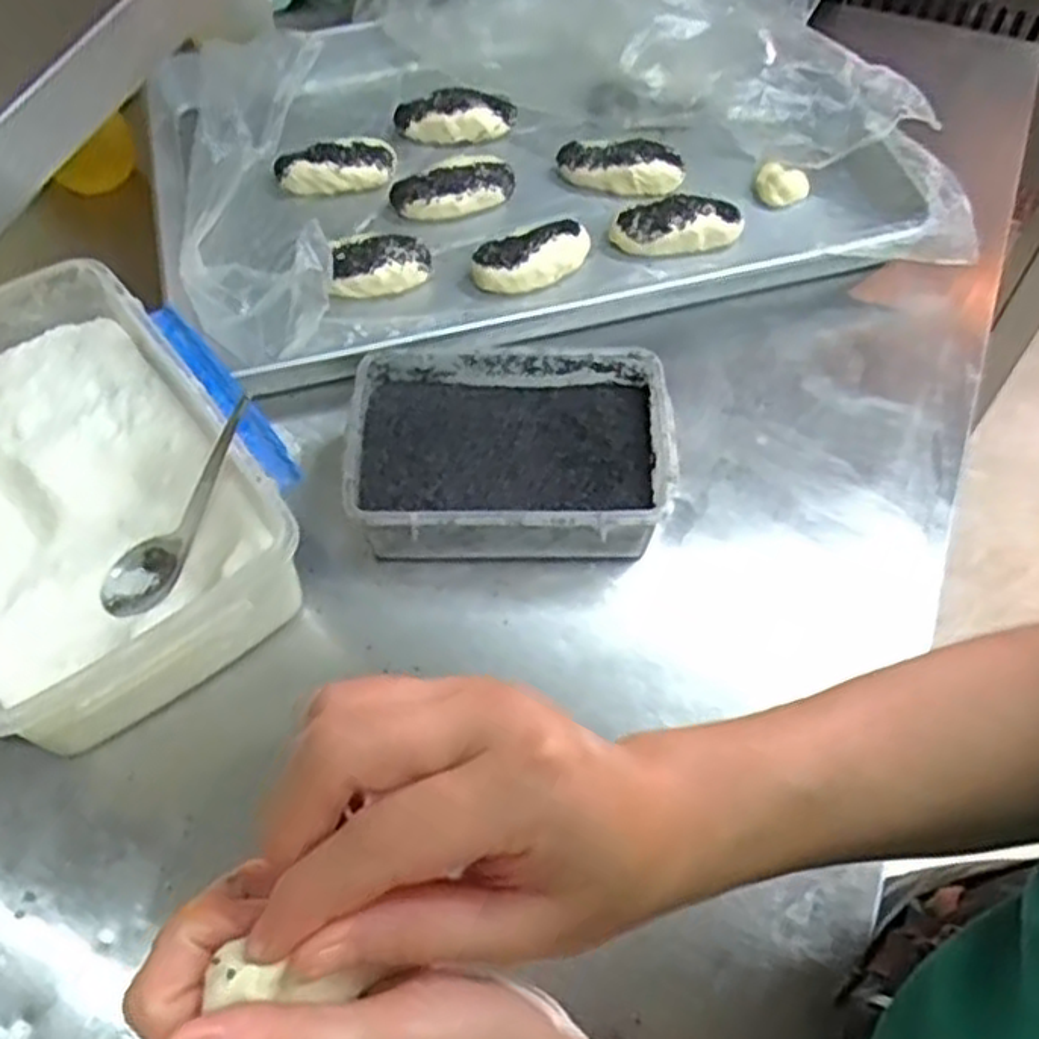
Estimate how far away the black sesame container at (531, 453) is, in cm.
65.6
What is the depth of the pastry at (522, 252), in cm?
77.0
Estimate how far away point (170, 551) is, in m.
0.59
